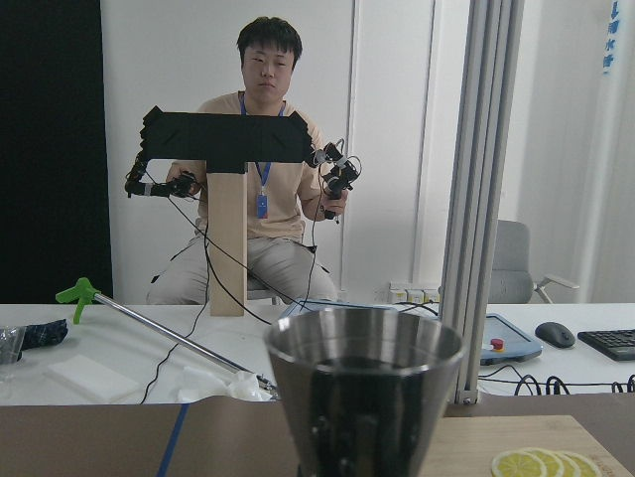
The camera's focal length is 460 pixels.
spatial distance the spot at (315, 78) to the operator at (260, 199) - 41.0 inches
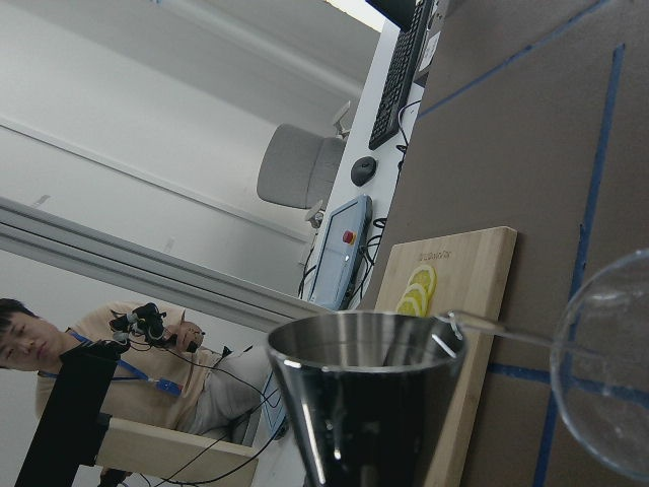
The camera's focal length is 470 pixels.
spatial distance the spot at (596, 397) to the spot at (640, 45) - 16.2 inches
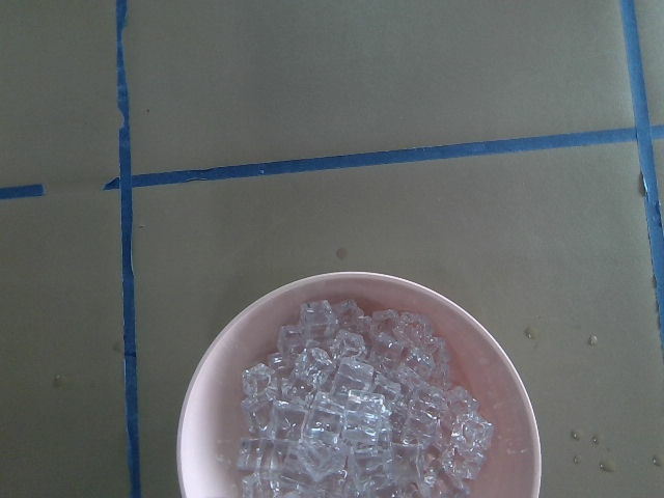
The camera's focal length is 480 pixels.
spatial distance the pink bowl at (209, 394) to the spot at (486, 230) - 9.0 inches
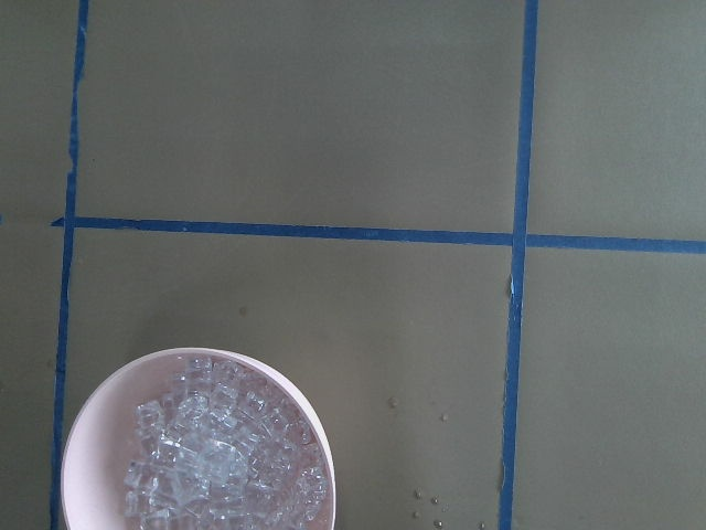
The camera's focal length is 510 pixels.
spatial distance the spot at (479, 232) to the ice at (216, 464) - 11.2 inches
